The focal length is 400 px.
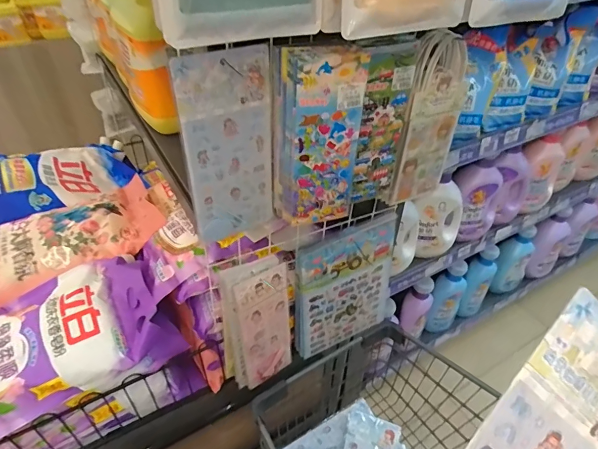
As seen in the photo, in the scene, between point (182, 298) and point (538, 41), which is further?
point (538, 41)

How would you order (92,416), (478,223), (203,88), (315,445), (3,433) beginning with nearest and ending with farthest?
(203,88)
(3,433)
(92,416)
(315,445)
(478,223)

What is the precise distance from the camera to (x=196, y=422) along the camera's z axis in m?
0.892

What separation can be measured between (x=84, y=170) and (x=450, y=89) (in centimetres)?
108.7

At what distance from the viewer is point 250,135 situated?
0.537 metres

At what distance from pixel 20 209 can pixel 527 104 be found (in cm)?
131.4

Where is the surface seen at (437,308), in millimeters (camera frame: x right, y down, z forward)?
(482, 291, 1380)

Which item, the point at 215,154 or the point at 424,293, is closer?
the point at 215,154

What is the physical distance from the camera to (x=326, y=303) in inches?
32.82

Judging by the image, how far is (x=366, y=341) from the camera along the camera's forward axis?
0.894m

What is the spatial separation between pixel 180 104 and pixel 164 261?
0.419 meters

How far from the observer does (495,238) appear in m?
1.335

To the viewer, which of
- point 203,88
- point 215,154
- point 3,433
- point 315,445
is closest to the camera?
point 203,88

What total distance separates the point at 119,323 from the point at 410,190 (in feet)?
1.862

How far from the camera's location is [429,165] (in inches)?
26.85

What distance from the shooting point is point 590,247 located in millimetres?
1959

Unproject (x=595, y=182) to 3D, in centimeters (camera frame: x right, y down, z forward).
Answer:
(117.0, -16.4, 156.4)

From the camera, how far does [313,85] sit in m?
0.462

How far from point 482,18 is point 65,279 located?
2.752 feet

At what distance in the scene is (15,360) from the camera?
64.8 centimetres

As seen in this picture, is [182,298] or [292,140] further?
[182,298]

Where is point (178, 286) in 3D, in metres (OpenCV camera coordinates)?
(-0.231, 0.120, 0.760)

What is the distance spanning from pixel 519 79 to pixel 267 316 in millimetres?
790
